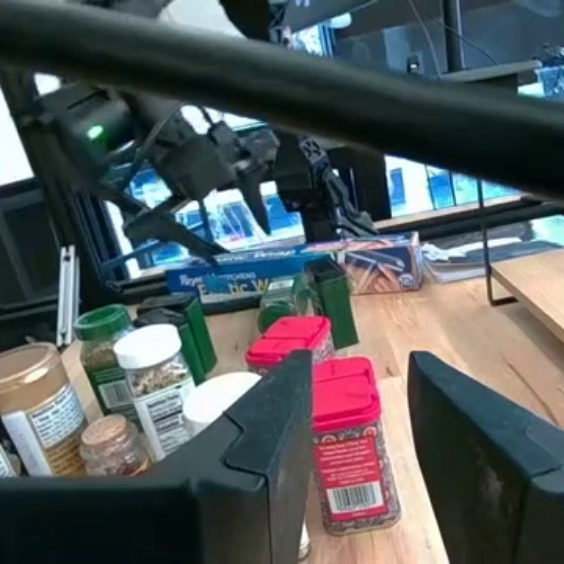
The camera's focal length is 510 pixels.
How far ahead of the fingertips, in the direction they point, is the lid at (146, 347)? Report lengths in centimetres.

21.1 cm

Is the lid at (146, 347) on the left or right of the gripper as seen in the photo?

Left

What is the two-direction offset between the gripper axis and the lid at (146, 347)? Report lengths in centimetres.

Left by 12.5 cm, down by 10.4 cm

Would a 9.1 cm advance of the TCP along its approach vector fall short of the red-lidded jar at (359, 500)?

Yes

